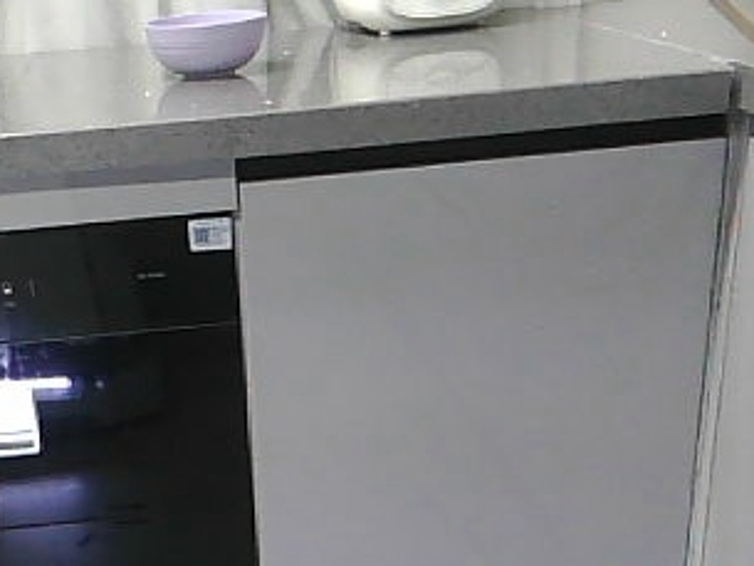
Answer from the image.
true length of the bowl at pixel [216, 43] - 0.4 ft
